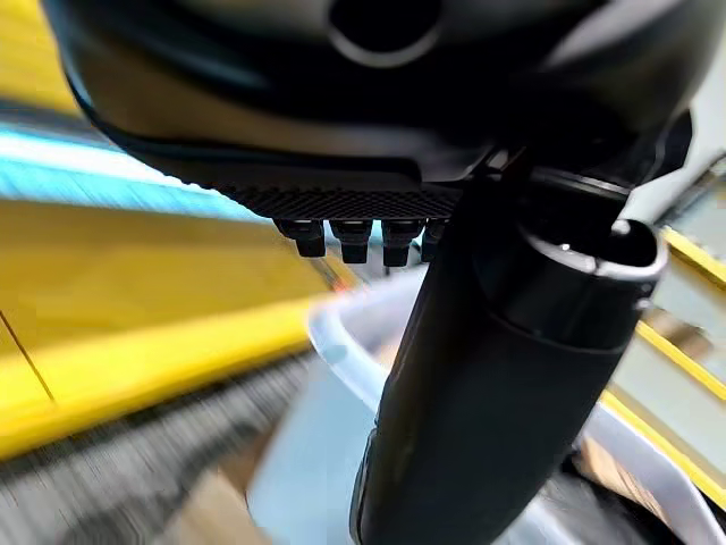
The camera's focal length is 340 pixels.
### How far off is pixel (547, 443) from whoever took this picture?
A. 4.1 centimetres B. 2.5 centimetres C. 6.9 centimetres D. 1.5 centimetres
C.

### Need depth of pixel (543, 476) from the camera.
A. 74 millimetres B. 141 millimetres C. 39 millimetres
A.

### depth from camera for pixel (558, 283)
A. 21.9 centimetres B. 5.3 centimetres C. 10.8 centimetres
B.

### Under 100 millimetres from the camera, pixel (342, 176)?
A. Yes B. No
A.

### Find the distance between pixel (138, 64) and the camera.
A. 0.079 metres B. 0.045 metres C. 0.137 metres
B.

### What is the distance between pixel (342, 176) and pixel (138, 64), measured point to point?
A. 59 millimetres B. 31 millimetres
B.

